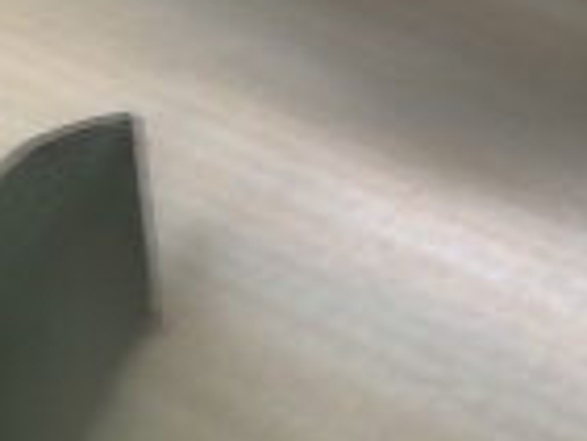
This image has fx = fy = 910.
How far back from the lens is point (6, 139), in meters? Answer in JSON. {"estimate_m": 0.125}
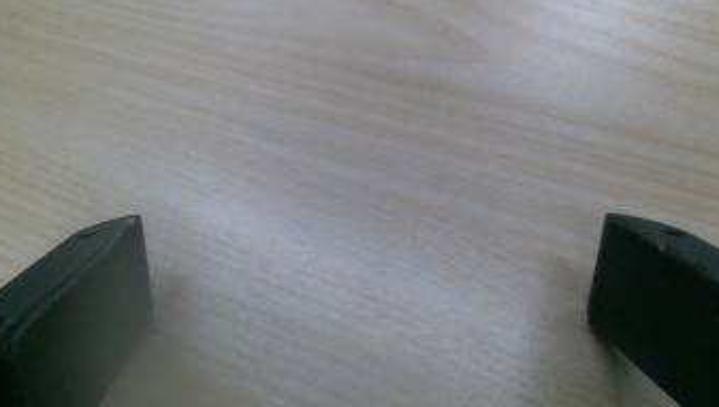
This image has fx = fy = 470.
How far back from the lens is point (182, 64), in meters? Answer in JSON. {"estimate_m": 0.129}
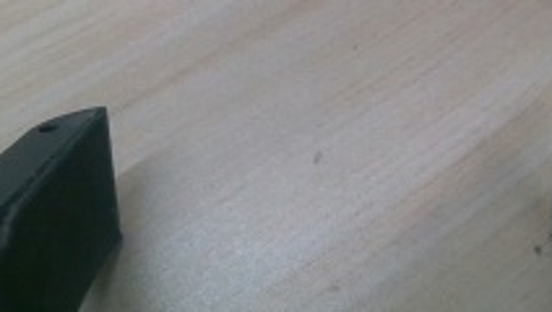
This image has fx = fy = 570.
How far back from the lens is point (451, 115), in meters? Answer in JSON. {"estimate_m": 0.119}
